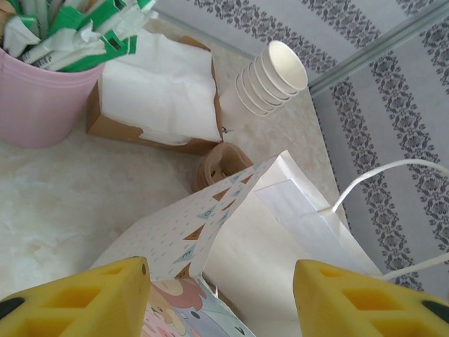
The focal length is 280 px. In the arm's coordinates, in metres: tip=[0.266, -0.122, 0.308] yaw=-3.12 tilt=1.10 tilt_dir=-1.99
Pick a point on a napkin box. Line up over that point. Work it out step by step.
Napkin box: pixel (100, 126)
Where the gripper would land: (47, 299)
Offset right in the image ≈ 0.002 m
Offset up in the image ≈ 0.211 m
Image right, in the arm's axes = (cos(yaw), sin(yaw)) = (cos(-3.12), sin(-3.12)) = (-1.000, -0.022)
Image up, in the arm's axes = (-sin(yaw), cos(yaw)) = (0.022, -1.000)
Move = offset right · image right + offset up · image up = 0.002 · (-1.000, -0.022) + 0.211 · (0.022, -1.000) = (0.003, -0.211) m
Target = tip + move = (0.266, -0.122) + (0.003, -0.211) = (0.269, -0.333) m
Length of the move = √(0.003² + (-0.211)²) = 0.211 m
Lined up before moving (within 0.02 m)? 0.211 ≥ 0.02, so no
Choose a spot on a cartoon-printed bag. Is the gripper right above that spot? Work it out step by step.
Cartoon-printed bag: pixel (233, 234)
Where the gripper would land: (47, 299)
Offset right in the image ≈ 0.135 m
Offset up in the image ≈ 0.065 m
Image right, in the arm's axes = (cos(yaw), sin(yaw)) = (cos(-3.12), sin(-3.12)) = (-1.000, -0.022)
Image up, in the arm's axes = (-sin(yaw), cos(yaw)) = (0.022, -1.000)
Move = offset right · image right + offset up · image up = 0.135 · (-1.000, -0.022) + 0.065 · (0.022, -1.000) = (-0.134, -0.068) m
Target = tip + move = (0.266, -0.122) + (-0.134, -0.068) = (0.132, -0.190) m
Length of the move = √((-0.134)² + (-0.068)²) = 0.150 m
Lined up (within 0.02 m)? 0.150 ≥ 0.02, so no
